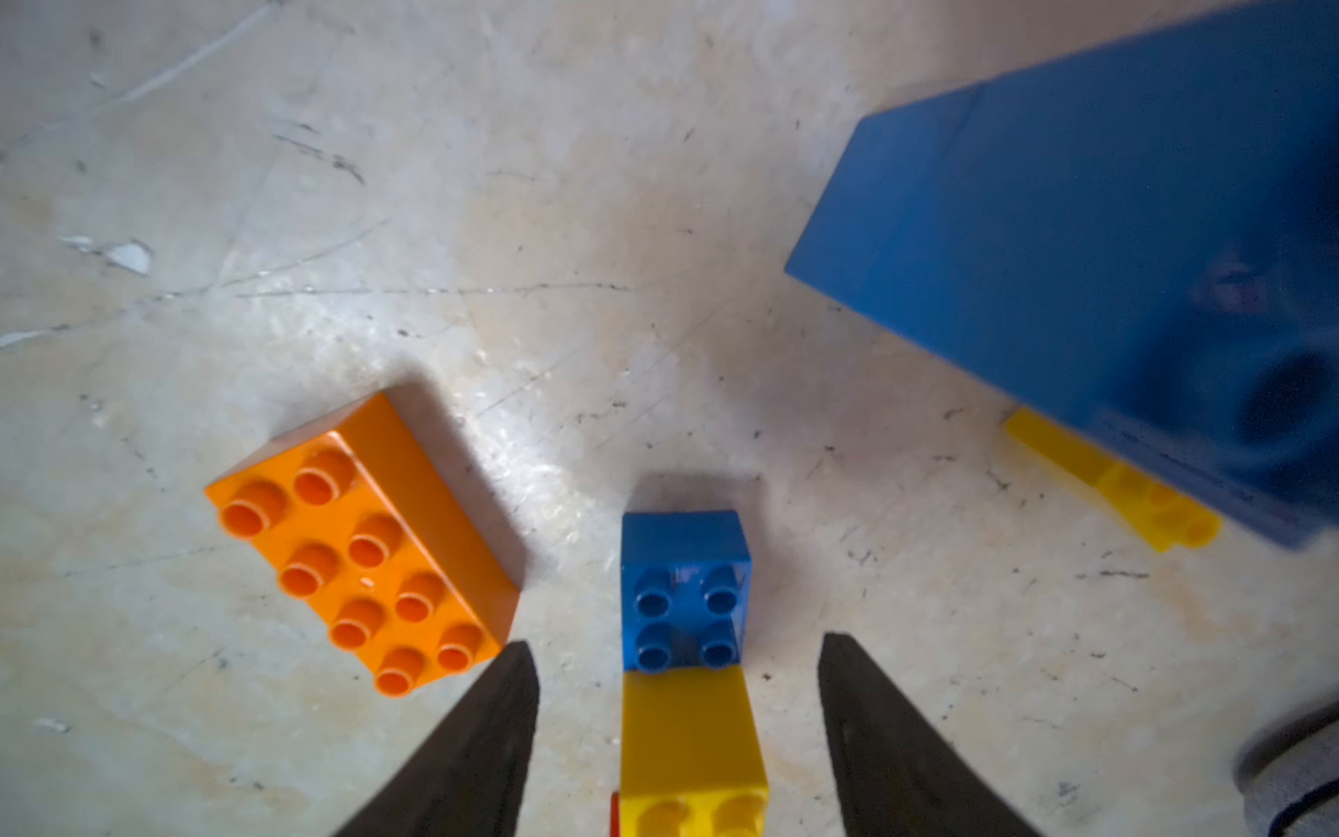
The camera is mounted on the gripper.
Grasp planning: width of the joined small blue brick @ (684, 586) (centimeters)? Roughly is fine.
3 centimeters, roughly.
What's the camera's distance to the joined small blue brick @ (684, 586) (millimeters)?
I'd say 114 millimeters.
